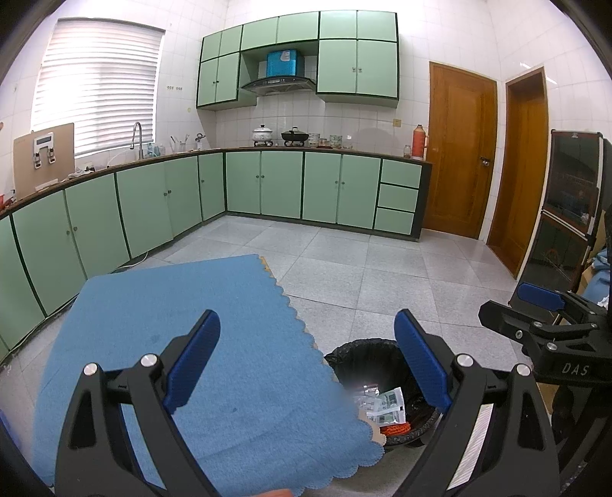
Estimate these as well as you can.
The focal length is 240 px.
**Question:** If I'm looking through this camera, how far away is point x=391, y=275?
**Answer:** Around 1.58 m

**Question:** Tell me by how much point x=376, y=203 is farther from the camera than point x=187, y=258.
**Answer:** Around 0.45 m

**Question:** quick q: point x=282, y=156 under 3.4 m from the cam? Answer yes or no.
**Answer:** Yes

